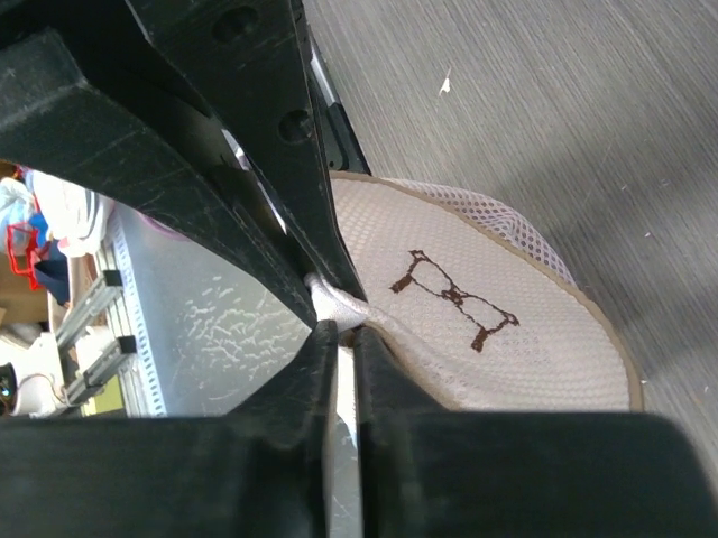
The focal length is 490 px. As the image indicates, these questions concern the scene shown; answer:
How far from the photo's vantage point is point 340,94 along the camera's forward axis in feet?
1.59

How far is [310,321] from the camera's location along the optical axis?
0.16m

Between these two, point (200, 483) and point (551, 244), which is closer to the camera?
point (200, 483)

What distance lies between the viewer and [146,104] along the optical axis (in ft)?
0.28

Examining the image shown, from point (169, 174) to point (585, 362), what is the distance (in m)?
0.17

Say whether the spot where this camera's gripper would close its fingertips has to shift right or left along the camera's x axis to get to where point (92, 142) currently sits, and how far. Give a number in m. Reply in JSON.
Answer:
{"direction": "left", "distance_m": 0.042}

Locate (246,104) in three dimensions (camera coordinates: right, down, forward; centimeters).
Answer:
(-2.2, -3.2, 9.3)

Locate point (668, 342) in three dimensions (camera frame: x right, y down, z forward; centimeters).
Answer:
(19.5, 4.6, 30.4)

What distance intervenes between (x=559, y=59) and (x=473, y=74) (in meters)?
0.07

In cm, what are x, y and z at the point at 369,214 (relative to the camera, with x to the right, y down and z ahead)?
(0.5, -2.3, 20.8)

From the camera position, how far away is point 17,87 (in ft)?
0.23

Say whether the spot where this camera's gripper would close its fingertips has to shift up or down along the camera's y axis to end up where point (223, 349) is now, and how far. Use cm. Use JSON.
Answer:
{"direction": "down", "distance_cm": 8.0}

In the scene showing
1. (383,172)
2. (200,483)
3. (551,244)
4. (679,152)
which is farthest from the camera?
(383,172)

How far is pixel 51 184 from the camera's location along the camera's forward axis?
2.486 feet

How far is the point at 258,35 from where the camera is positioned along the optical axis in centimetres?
7.9

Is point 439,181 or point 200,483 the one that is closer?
point 200,483

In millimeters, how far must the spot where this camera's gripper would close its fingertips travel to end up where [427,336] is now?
37

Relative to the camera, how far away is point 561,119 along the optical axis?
1.139 feet

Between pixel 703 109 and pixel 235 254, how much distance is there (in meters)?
0.31

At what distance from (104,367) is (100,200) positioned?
0.880 ft

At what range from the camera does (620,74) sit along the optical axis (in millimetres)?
322

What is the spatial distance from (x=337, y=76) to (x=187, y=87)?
41.9 centimetres

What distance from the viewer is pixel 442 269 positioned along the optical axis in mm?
204

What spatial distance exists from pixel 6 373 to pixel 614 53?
1.06 m

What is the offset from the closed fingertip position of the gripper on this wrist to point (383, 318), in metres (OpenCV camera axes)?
(0.012, -0.004, 0.003)

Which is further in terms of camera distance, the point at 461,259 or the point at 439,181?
the point at 439,181

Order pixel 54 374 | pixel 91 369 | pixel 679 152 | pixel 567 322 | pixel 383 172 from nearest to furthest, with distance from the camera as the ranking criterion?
pixel 567 322 → pixel 679 152 → pixel 383 172 → pixel 91 369 → pixel 54 374
